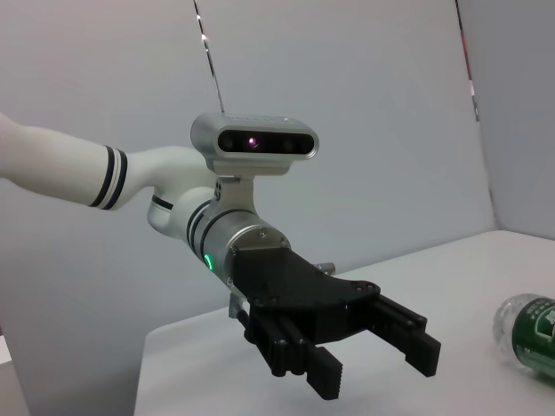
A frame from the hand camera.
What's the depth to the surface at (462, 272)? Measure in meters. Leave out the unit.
0.731
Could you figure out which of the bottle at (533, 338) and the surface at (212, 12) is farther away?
surface at (212, 12)
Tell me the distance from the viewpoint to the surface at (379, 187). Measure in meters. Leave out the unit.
0.865
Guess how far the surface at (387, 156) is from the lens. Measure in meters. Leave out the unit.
0.862
